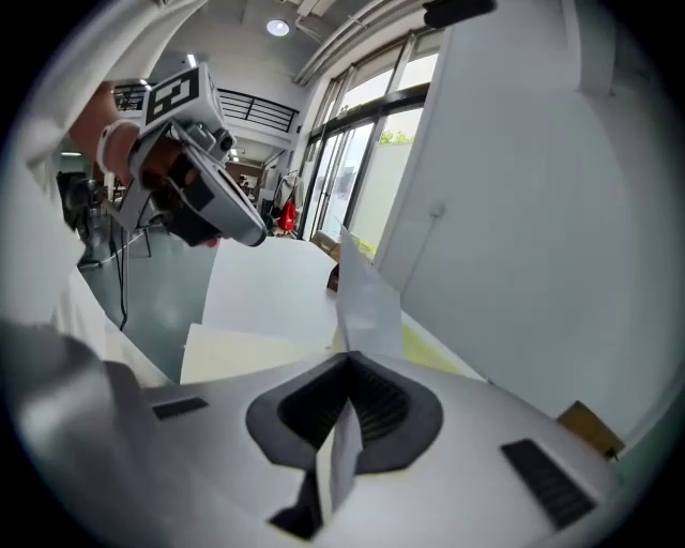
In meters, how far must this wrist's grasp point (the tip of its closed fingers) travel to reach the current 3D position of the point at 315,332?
0.308

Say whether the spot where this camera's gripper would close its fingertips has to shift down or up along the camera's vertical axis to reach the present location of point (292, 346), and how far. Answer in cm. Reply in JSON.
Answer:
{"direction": "down", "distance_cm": 10.9}

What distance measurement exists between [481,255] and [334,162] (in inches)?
106.52

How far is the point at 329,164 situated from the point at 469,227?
2686 millimetres

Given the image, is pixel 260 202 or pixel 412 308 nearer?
pixel 412 308

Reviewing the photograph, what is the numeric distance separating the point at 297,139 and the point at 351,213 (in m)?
3.242

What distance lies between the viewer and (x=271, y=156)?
459.6 cm

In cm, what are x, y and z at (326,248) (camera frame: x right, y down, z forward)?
(-21.6, -24.7, 174.8)

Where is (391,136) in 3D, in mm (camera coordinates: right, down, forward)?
(551, -1677, 1630)

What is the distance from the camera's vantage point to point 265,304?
0.423m

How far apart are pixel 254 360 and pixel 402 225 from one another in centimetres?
120.6

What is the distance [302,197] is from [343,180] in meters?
1.287

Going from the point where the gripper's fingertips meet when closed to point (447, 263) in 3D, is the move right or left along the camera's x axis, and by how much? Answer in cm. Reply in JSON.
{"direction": "right", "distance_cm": 63.0}

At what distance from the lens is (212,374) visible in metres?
0.199

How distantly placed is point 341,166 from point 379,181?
0.994m

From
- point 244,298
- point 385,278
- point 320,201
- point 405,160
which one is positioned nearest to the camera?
point 244,298

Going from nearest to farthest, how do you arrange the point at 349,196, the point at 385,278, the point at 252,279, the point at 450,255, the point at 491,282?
the point at 252,279 < the point at 491,282 < the point at 450,255 < the point at 385,278 < the point at 349,196

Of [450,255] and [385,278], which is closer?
[450,255]

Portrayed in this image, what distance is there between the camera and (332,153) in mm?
2572

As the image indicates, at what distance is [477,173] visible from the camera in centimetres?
72.0

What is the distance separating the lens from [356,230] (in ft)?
6.916

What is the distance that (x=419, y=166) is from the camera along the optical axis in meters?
1.032

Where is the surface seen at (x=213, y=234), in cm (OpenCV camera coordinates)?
(-12.3, -3.4, 12.3)

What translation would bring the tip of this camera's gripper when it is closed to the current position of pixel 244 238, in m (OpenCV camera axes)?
(-0.087, -0.084, 0.027)

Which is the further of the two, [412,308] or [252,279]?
[412,308]

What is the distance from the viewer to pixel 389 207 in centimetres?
168.1

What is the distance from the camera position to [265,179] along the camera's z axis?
433.2 cm
